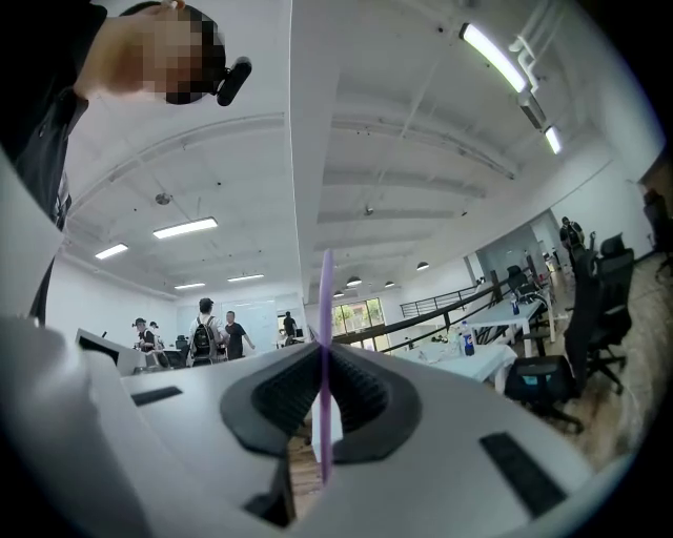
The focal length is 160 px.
pixel (473, 220) depth estimate (cm) ... 428
pixel (238, 143) depth value (cm) ... 167
distance camera to pixel (259, 255) (cm) ... 498
